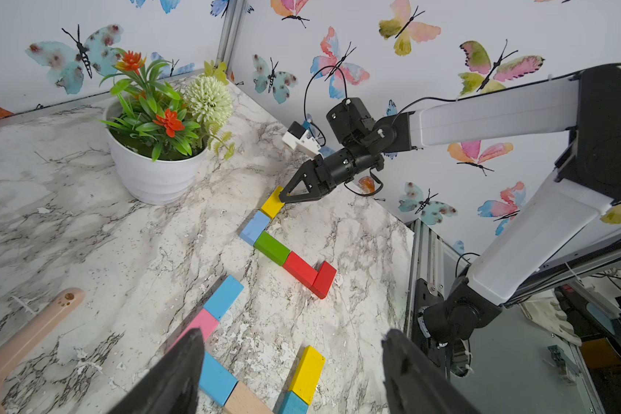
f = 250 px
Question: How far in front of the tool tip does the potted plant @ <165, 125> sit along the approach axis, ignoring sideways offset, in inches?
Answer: 9.1 in

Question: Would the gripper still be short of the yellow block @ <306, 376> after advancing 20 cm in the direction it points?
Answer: Nope

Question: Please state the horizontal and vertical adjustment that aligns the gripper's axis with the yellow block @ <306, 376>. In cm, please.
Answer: Right 2.0 cm / down 26.8 cm

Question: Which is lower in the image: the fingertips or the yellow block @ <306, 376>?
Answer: The yellow block @ <306, 376>

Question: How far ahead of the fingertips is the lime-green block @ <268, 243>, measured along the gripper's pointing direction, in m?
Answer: 0.288 m

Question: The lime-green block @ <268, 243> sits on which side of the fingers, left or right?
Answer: Left

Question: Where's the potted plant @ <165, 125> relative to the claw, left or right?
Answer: Left

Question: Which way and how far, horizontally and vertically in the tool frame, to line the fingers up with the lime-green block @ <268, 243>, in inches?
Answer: Left 1.6 in / down 6.8 in

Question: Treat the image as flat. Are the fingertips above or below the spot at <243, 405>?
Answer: Above

